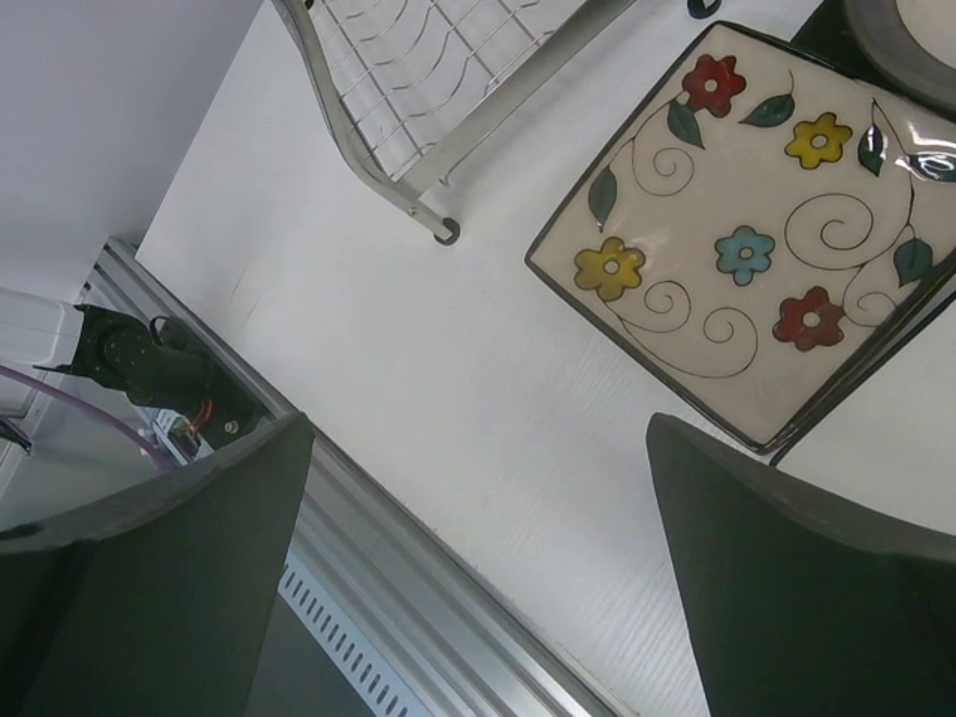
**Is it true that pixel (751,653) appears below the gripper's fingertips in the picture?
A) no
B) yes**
B) yes

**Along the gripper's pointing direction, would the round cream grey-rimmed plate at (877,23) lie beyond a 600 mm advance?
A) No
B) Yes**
A) No

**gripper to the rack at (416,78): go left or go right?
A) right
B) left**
B) left

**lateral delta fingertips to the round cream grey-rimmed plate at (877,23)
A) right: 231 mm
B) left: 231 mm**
A) right: 231 mm

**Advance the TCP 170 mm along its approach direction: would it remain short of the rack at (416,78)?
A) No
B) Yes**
B) Yes

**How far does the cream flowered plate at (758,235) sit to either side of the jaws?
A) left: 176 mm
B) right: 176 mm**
B) right: 176 mm

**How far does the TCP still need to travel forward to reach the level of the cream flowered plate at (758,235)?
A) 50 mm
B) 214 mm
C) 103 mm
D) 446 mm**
B) 214 mm

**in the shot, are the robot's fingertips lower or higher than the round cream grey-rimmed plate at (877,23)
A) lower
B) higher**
A) lower

